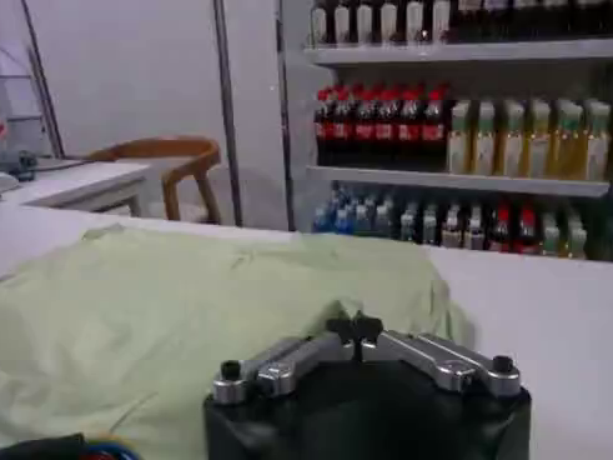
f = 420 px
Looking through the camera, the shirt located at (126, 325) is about 0.42 metres away.
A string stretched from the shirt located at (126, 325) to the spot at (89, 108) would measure 2.40 metres.
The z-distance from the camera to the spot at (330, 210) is 1.46 metres.
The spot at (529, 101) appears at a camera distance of 1.16 metres.
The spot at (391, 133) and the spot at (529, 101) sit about 0.41 metres from each other.
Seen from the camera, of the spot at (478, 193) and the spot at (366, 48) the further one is the spot at (478, 193).
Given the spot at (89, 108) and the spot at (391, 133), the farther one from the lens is the spot at (89, 108).
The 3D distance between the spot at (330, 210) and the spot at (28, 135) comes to 2.12 metres.
